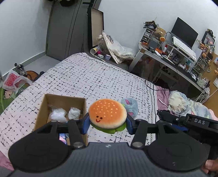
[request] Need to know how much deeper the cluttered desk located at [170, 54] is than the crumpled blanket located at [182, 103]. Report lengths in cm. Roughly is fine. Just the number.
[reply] 24
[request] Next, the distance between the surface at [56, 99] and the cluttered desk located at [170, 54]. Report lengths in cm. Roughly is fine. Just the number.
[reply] 104
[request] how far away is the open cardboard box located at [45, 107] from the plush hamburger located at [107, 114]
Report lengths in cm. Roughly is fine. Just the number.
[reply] 29
